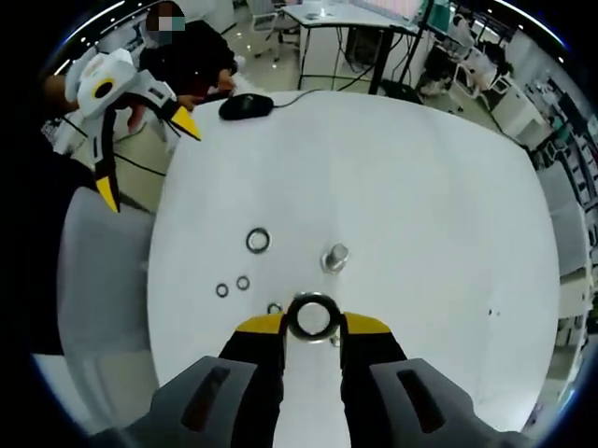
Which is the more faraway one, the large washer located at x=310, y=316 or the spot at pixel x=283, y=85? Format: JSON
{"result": "spot at pixel x=283, y=85"}
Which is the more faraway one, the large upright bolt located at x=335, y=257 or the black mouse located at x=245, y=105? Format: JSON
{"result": "black mouse"}
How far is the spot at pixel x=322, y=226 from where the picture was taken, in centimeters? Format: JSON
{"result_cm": 25.7}
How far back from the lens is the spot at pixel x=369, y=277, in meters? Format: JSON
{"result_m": 0.237}
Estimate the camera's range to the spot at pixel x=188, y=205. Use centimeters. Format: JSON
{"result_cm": 26.7}
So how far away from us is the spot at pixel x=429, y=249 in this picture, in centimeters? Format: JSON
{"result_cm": 24.8}
